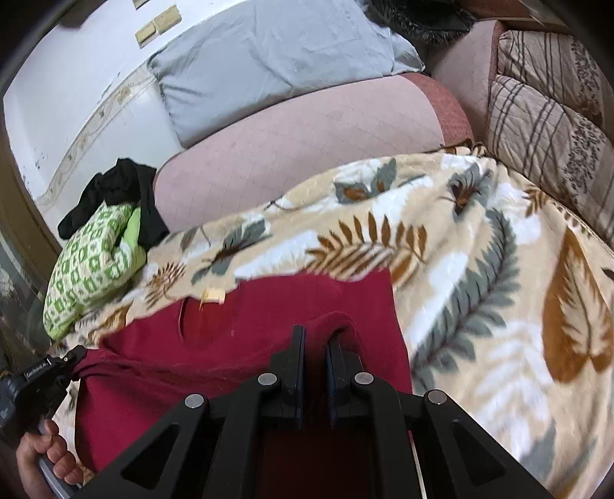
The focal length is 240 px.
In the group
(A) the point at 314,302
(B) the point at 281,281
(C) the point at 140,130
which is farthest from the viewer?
(C) the point at 140,130

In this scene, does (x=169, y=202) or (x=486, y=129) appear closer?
(x=486, y=129)

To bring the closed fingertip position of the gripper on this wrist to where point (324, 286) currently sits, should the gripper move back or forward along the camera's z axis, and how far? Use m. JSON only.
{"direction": "forward", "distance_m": 0.103}

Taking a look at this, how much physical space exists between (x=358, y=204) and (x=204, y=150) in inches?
13.99

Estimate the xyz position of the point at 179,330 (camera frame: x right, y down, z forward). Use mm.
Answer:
(-168, 76, 268)

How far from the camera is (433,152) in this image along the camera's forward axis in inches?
13.80

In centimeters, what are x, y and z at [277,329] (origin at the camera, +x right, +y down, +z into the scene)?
(-3.0, 5.4, 22.0)

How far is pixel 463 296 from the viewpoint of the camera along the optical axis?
0.177 metres

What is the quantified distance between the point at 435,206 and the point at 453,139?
0.221 meters

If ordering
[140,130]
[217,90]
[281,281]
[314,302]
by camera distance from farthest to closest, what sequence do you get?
1. [140,130]
2. [217,90]
3. [281,281]
4. [314,302]

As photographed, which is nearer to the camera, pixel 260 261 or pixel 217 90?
pixel 260 261

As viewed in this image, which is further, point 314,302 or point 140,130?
point 140,130

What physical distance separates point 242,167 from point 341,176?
186 millimetres

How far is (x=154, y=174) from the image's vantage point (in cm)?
48.3

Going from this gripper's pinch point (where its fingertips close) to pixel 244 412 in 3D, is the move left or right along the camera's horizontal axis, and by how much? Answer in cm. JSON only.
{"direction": "left", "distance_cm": 2.0}

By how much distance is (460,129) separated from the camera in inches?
13.18

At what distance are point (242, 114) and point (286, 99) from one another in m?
0.106

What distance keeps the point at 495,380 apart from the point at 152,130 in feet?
3.077

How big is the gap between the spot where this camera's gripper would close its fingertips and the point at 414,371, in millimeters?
94

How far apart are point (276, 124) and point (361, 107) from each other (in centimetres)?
16.4

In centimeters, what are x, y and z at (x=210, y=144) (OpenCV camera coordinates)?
(-21.2, -27.5, 42.7)

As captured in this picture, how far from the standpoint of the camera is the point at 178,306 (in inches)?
12.16

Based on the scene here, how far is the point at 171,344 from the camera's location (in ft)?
0.828

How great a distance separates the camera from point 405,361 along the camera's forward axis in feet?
0.471

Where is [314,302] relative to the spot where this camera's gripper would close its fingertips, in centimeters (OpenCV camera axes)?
(0.4, -0.8, 9.3)

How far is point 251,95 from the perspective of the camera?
1.340 feet

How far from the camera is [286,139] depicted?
38.4cm
